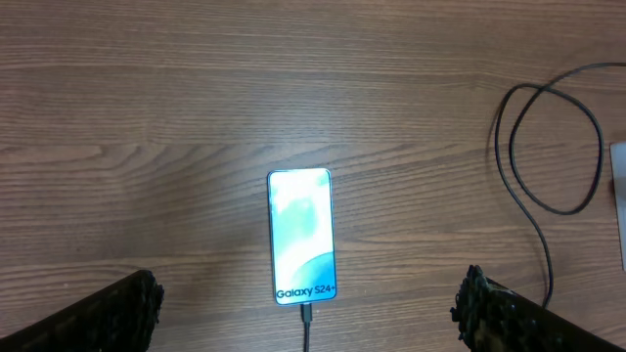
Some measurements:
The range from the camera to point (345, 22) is 414 millimetres.
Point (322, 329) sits 386 millimetres from the camera.
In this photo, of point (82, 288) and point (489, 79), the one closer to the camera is point (82, 288).
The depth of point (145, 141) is 352 millimetres.
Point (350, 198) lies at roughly 402 millimetres from the camera.
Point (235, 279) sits 366 millimetres from the camera.
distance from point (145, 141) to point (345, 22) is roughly 287 millimetres
